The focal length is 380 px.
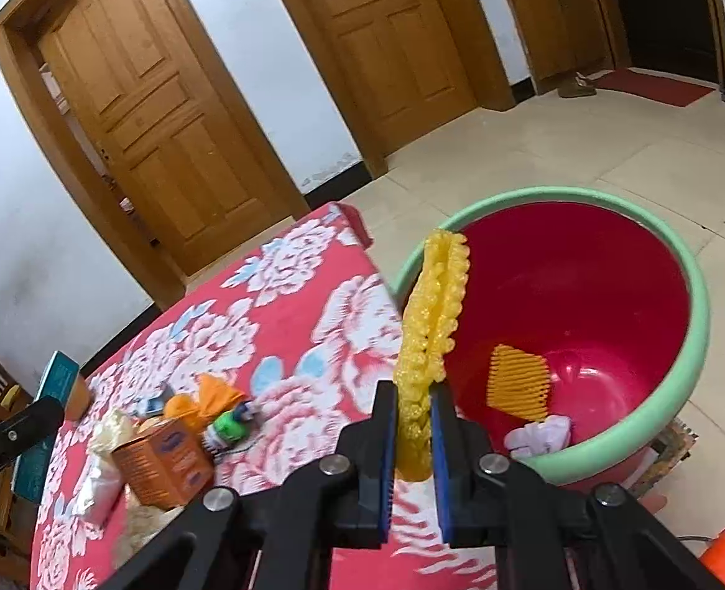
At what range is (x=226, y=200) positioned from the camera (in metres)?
1.981

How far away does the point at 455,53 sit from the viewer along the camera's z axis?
1.924 meters

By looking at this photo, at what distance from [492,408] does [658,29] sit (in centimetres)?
260.9

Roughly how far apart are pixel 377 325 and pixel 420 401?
154 mm

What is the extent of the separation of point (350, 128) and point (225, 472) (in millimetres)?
1798

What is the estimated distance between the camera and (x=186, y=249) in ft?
6.904

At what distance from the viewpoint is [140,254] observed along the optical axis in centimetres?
179.3

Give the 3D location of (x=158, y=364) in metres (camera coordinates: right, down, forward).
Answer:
(-0.236, 0.078, 0.390)

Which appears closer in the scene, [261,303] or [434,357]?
[434,357]

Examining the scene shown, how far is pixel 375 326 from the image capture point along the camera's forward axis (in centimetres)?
26.8

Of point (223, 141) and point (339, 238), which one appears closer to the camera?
point (339, 238)

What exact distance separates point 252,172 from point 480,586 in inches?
80.55

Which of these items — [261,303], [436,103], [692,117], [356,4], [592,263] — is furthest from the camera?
[436,103]

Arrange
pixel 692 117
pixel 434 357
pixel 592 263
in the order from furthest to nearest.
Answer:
pixel 692 117 → pixel 592 263 → pixel 434 357

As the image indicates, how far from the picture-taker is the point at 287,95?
1586 mm

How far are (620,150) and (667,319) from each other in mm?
1355

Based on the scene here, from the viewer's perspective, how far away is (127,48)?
1.385 meters

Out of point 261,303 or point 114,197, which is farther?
point 114,197

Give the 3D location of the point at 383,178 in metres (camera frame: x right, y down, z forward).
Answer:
(0.098, -0.591, 1.890)

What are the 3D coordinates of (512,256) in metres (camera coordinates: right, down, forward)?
(0.141, -0.037, 0.340)

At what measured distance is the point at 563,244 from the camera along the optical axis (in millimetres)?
313

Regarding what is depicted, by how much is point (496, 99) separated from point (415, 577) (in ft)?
7.662

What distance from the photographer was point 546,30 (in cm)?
168.1
